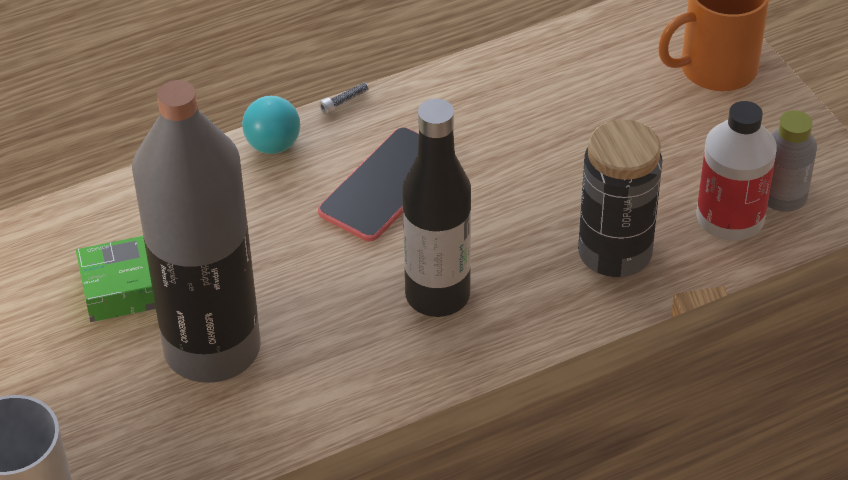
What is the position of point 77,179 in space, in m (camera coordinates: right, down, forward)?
(-0.545, -0.095, 3.140)

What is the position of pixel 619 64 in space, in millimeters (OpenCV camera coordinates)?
(200, -180, 2044)

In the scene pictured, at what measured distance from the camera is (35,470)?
62.75 inches

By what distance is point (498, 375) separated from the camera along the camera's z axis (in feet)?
5.815

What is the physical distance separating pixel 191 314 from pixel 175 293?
27 millimetres

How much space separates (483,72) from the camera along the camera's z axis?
6.686 ft

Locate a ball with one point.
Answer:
(271,124)

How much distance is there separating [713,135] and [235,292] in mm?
465

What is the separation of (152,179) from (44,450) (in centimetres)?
26.2

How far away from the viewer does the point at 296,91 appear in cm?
327.0

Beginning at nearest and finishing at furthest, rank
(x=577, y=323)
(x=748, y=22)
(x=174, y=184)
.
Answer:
(x=174, y=184)
(x=577, y=323)
(x=748, y=22)

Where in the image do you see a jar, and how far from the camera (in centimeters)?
(619, 198), 176.4 centimeters

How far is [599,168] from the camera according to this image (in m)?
1.754

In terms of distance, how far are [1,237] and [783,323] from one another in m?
0.891

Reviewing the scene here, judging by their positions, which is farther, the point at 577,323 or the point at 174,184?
the point at 577,323

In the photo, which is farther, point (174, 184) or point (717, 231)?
point (717, 231)

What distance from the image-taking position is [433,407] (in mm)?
1749

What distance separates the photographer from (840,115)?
321.7 centimetres

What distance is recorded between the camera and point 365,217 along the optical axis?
1.892 metres
